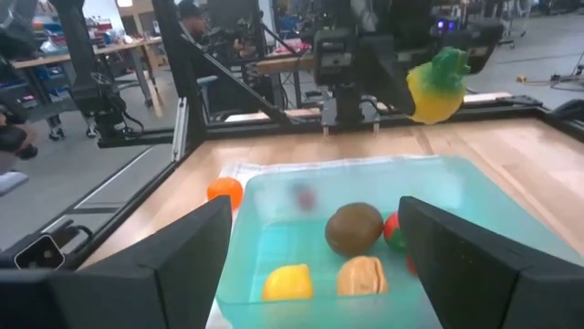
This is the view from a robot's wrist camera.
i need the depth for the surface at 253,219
0.342 m
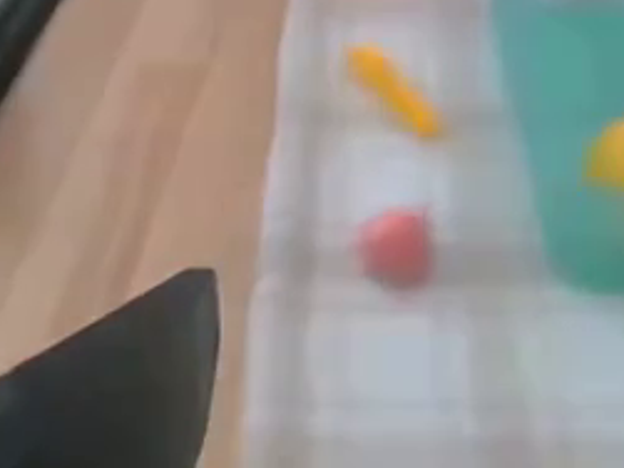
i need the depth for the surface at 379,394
0.274 m
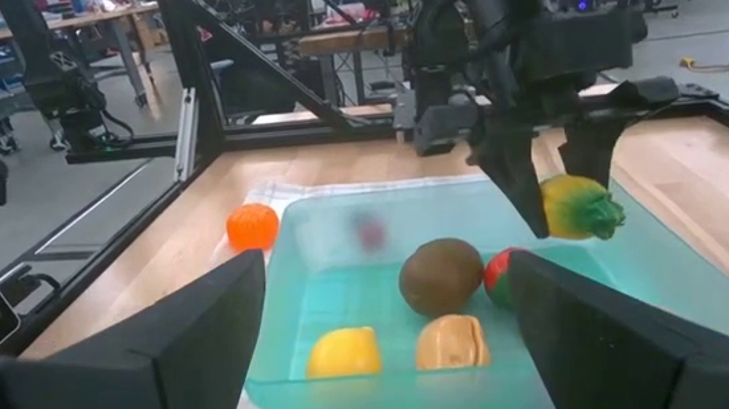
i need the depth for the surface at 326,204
0.362 m
